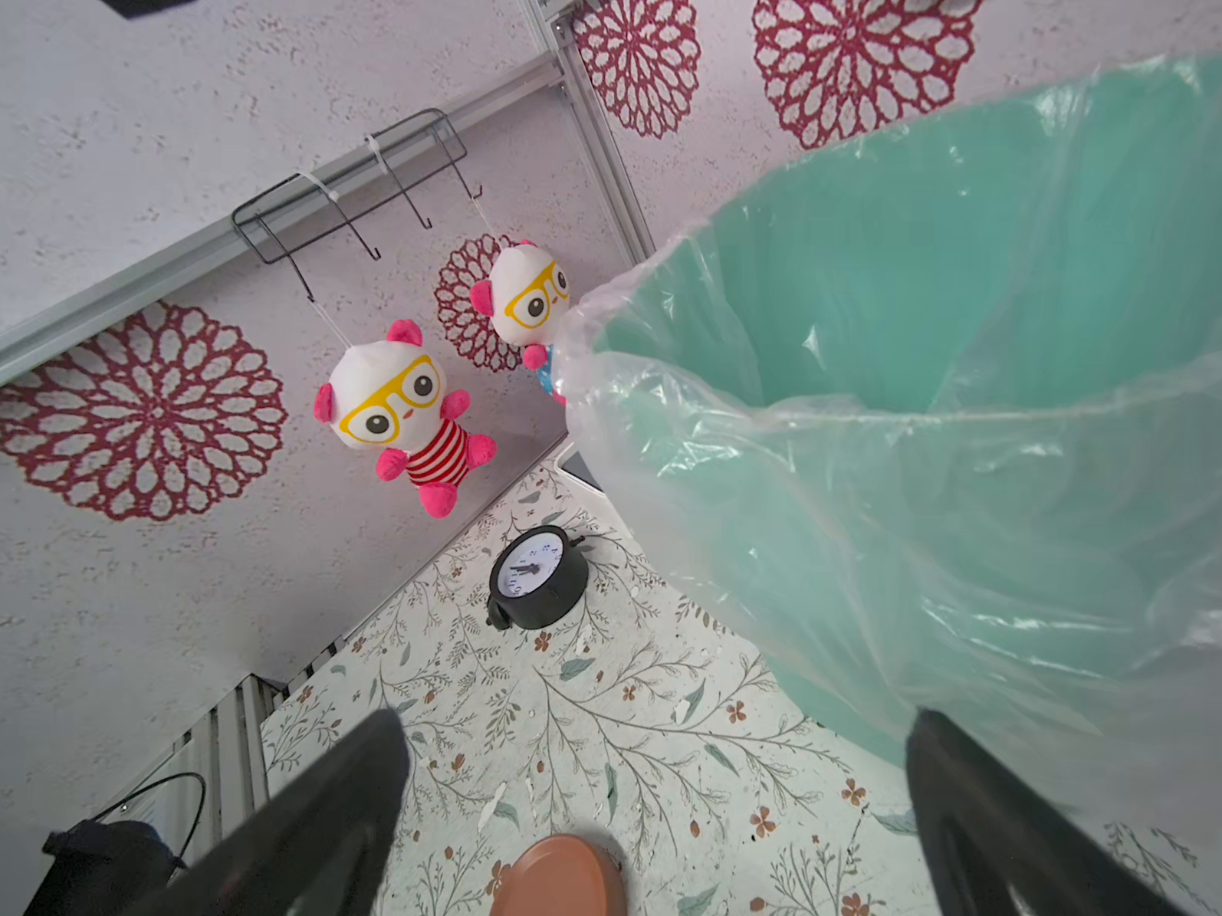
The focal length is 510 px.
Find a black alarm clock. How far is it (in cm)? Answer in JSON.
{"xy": [538, 576], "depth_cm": 47.9}
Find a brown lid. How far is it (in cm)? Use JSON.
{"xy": [564, 883], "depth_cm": 30.4}
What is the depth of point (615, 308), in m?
0.23
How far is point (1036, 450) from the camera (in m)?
0.10
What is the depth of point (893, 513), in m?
0.12
